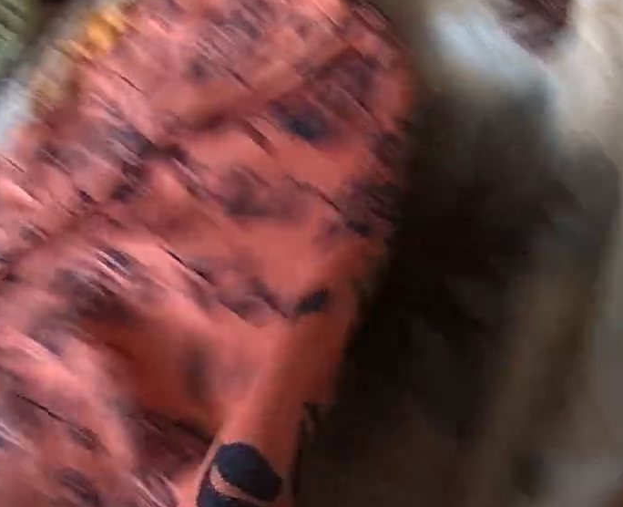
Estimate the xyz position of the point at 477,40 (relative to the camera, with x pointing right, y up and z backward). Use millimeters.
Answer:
(77, 97, -233)

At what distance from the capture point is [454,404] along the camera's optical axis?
7.13 inches

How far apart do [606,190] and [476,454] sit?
98 millimetres

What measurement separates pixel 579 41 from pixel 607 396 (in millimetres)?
139

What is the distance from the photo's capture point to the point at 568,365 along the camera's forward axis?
159 millimetres

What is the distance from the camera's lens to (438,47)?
24.5 cm

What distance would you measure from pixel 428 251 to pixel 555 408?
3.07 inches

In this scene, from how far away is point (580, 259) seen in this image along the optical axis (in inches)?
6.72

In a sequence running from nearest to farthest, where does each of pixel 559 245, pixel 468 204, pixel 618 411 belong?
pixel 618 411 → pixel 559 245 → pixel 468 204

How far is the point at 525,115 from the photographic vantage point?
0.690 ft

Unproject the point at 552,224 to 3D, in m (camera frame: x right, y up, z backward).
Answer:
(0.084, 0.014, -0.184)

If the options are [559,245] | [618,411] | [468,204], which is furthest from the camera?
[468,204]

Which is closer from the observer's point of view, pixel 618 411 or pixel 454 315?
pixel 618 411

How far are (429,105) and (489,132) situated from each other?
1.23 inches

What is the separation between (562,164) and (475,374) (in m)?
0.082

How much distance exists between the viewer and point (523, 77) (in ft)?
0.709

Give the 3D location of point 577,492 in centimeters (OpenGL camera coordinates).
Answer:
(8.2, -6.3, -14.3)

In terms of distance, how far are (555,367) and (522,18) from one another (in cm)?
15.1

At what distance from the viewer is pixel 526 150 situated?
204 millimetres

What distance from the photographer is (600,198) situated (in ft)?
0.565

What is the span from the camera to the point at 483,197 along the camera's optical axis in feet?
0.683
